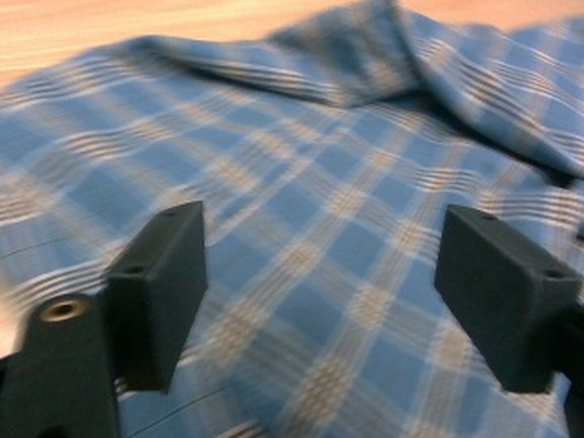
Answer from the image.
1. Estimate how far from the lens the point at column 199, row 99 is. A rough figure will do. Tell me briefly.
About 23 centimeters from the camera.
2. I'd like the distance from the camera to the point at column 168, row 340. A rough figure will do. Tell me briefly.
Around 7 centimeters.
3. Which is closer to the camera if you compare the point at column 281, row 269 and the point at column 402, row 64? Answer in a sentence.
It's the point at column 281, row 269.
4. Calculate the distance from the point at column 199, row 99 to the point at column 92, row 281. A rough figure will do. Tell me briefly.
Close to 12 centimeters.
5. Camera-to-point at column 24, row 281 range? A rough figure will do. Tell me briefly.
15 centimeters.
